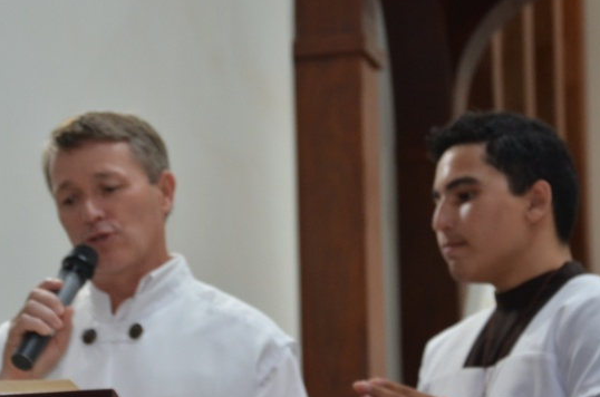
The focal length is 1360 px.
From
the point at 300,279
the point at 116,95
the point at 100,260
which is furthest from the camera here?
the point at 300,279

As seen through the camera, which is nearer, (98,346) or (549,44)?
(98,346)

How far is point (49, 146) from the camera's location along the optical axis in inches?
131

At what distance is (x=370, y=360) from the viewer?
17.7ft

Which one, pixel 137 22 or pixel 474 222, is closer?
pixel 474 222

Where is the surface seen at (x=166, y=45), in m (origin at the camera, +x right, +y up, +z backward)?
(-0.47, 0.54, -4.76)

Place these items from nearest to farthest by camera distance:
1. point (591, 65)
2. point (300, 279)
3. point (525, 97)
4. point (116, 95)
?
point (116, 95) → point (300, 279) → point (525, 97) → point (591, 65)

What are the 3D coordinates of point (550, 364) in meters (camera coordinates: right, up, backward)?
(0.60, -0.40, -3.27)

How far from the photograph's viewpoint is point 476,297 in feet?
23.3

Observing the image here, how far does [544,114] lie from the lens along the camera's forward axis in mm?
11489

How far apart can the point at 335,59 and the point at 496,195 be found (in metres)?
2.17

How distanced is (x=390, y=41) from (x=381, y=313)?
278cm

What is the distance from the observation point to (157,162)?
334cm

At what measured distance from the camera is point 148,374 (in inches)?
126

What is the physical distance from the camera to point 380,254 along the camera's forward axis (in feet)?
18.3

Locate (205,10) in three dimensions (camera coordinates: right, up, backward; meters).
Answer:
(-0.35, 0.70, -5.10)

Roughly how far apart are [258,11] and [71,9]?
1.47 metres

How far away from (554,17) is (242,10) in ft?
21.0

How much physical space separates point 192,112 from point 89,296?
163cm

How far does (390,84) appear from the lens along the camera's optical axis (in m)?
8.00

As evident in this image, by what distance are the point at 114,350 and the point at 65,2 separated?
1313 mm

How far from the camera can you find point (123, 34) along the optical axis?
4.46 meters
